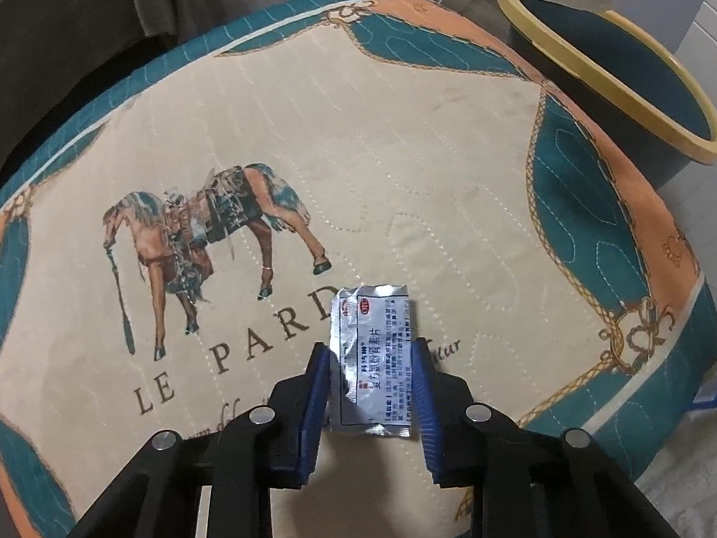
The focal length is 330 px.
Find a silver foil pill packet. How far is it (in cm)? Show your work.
Pixel: (372, 362)
Edge pixels: (369, 285), (369, 434)
Apparent size = 434 - 285 = 149 px
True size: about 5.6 cm
Distance from the camera = focal length * true size / apparent size = 330 * 5.6 / 149 = 12.4 cm
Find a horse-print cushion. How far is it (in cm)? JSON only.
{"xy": [317, 140], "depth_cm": 16.8}
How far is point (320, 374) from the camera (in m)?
0.100
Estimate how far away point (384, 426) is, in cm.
10.9
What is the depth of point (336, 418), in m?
0.110
